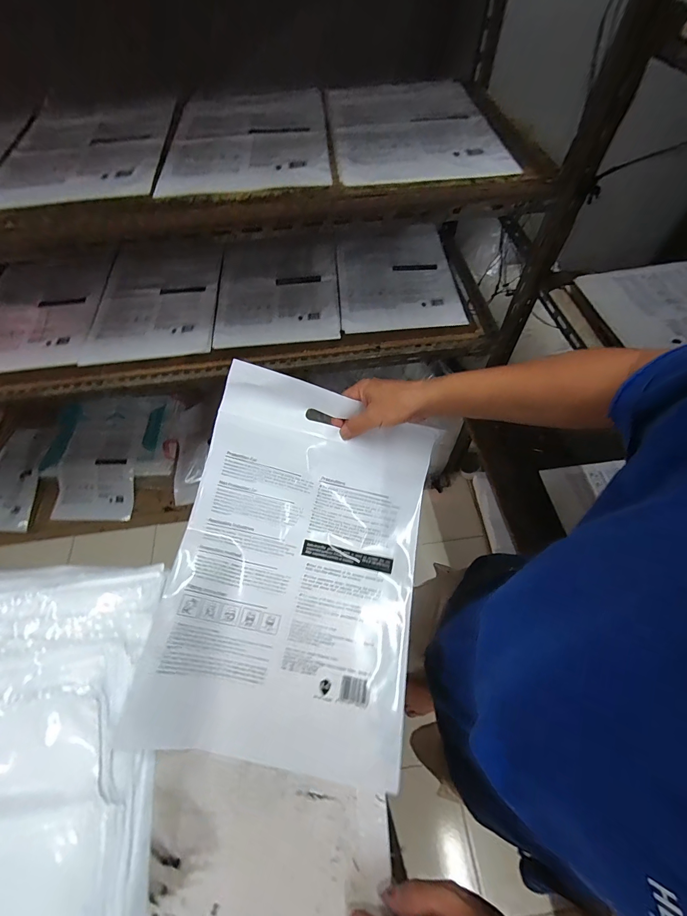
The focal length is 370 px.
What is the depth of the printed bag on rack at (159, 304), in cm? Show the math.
Endpoints: (79, 366), (221, 249)
True span: about 46.9 cm
Apparent span = sqrt((221 - 79)^2 + (366 - 249)^2) = 184 px
Depth = focal length * true span / apparent span = 370 * 46.9 / 184 = 94.3 cm
